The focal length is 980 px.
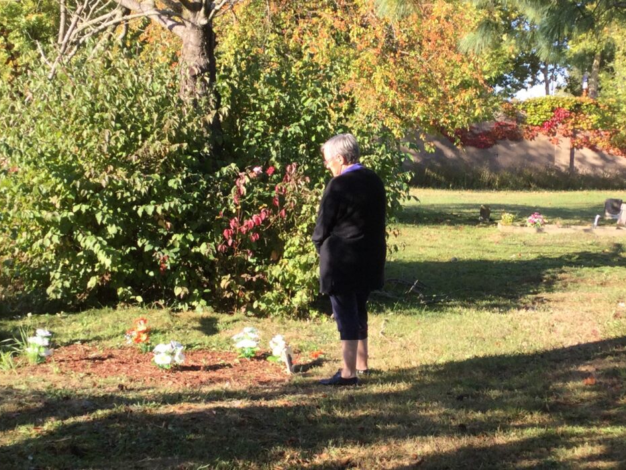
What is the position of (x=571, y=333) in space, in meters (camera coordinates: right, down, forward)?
(2.22, 0.84, 8.38)

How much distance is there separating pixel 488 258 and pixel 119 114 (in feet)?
24.2

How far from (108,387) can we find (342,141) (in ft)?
7.13

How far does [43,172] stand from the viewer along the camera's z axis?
891cm

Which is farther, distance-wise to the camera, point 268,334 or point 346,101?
point 346,101

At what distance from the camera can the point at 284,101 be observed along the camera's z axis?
9611 mm

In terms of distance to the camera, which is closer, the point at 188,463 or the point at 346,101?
the point at 188,463

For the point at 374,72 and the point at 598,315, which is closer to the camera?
the point at 598,315

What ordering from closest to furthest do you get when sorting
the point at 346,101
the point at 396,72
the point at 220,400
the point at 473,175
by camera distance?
the point at 220,400, the point at 346,101, the point at 396,72, the point at 473,175

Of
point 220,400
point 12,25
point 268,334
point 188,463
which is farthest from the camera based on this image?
point 12,25

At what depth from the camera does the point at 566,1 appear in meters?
8.56

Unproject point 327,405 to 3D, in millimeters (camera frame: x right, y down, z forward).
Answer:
(87, 998, 5755)

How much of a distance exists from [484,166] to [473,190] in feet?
7.11

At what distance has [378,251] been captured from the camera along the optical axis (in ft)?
20.4

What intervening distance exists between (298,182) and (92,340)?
2322 millimetres

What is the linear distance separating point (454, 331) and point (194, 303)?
2.45 m

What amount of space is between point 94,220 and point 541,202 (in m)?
22.0

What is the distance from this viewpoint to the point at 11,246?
940 cm

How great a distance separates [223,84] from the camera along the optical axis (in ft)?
30.9

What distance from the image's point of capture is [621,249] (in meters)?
16.5

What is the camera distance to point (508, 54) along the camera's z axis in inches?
1055

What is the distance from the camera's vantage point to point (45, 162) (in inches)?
349

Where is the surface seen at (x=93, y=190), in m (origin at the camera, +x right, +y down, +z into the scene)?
(-1.97, -0.40, 8.95)
